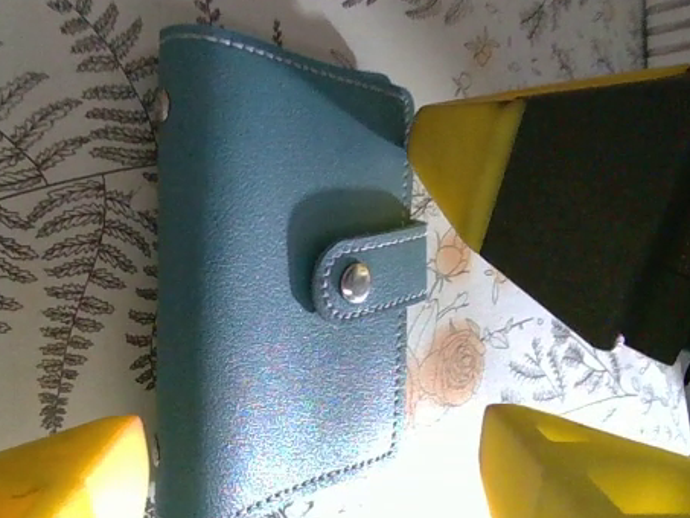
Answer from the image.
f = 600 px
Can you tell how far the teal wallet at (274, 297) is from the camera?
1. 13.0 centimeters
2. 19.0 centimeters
1.

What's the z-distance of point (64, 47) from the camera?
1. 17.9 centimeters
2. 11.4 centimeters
2.

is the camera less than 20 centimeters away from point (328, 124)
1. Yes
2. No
1.

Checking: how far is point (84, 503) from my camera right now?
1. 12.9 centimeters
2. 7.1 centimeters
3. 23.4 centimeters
2.

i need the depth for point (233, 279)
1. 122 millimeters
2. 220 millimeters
1.

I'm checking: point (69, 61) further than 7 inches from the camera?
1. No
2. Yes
1.

